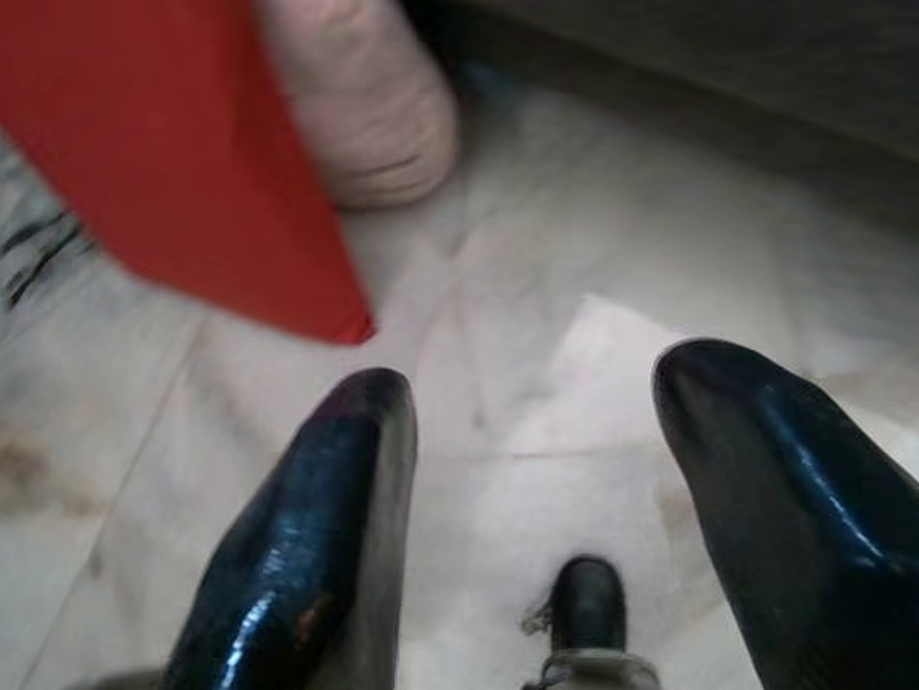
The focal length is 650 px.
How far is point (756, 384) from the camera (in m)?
0.075
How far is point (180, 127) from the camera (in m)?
0.452
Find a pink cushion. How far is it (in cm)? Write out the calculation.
Position in the image: (358, 101)
Endpoints: (292, 114), (430, 56)
Apparent span = sqrt((430 - 292)**2 + (114 - 56)**2) = 150 px
True span ~ 12.8 cm
Depth = focal length * true span / apparent span = 650 * 12.8 / 150 = 55.5 cm
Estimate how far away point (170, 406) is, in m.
0.802
